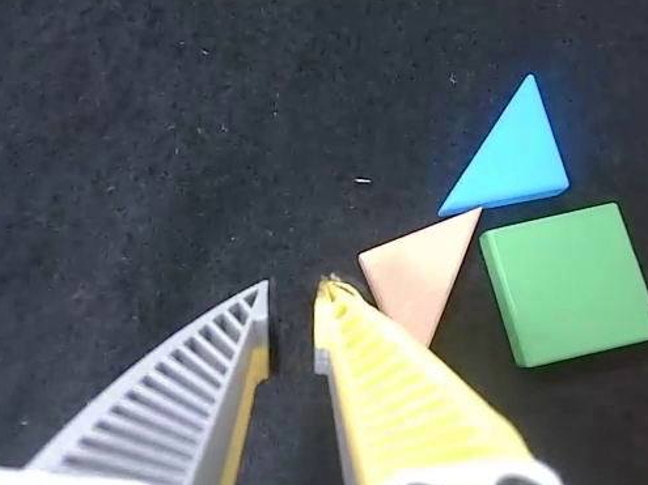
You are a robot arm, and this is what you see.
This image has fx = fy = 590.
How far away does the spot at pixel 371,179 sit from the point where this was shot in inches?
About 6.3 inches.
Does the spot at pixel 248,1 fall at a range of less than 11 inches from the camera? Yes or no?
Yes.
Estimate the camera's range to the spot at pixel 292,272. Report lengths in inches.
About 6.1 inches.
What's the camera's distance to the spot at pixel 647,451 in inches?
About 5.9 inches.
